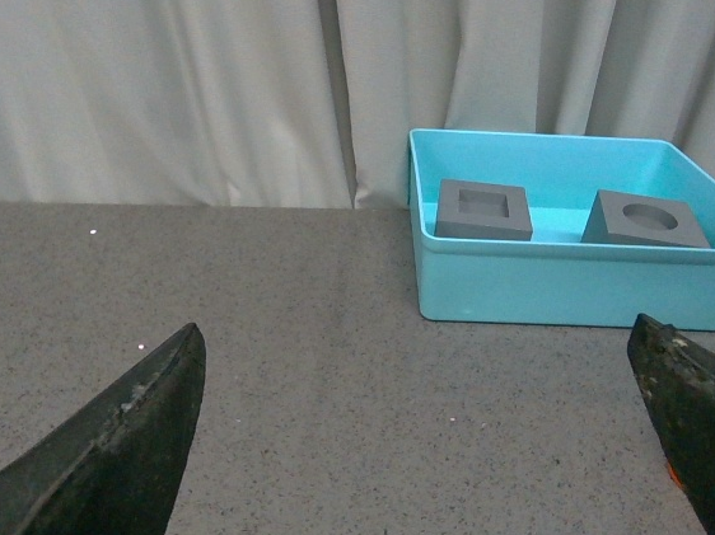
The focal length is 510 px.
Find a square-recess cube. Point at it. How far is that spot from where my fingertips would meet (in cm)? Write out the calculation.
Where the fingertips would meet: at (413, 334), depth ≈ 10.2 cm
Square-recess cube: at (477, 210), depth ≈ 51.7 cm
Forward = object depth - fingertip depth = 51.7 - 10.2 = 41.5 cm
Right of the fingertips ≈ 10.7 cm
Down from the fingertips ≈ -5.1 cm
Straight-line distance = sqrt(forward^2 + right^2 + down^2) = sqrt(41.5^2 + 10.7^2 + (-5.1)^2) = 43.2 cm
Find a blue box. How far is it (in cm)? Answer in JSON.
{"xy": [554, 278], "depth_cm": 44.7}
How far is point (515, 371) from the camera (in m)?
0.441
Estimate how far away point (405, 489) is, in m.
0.349
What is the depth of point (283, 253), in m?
0.581
